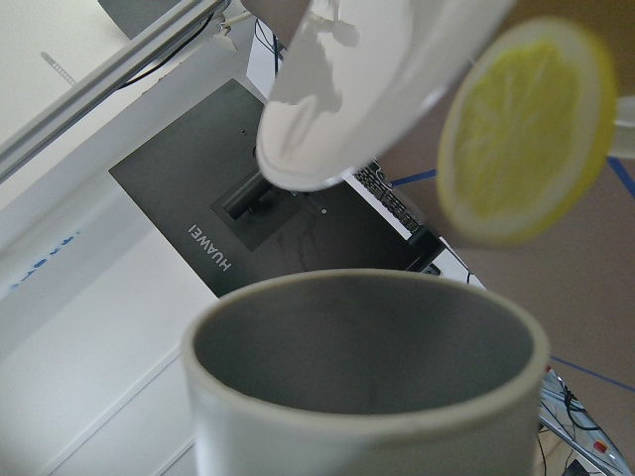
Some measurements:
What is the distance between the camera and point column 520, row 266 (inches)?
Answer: about 24.6 inches
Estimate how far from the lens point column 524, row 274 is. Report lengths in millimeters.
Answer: about 631 millimeters
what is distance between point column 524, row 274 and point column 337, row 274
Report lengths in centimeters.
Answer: about 55.8 centimeters
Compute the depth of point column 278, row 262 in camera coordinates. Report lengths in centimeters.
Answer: about 81.2 centimeters
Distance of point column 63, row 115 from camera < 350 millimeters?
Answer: no
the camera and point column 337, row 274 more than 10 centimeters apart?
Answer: yes
